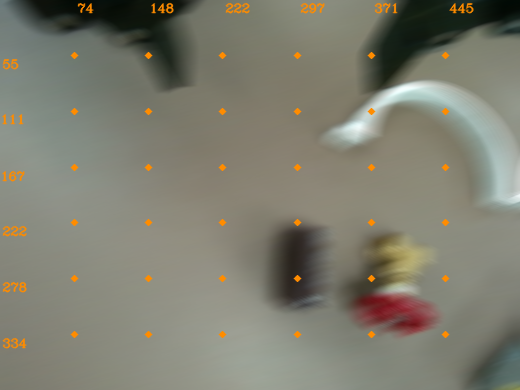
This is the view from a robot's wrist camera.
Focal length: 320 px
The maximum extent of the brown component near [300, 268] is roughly 0.06 meters.
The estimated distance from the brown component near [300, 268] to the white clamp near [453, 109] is 0.24 meters.
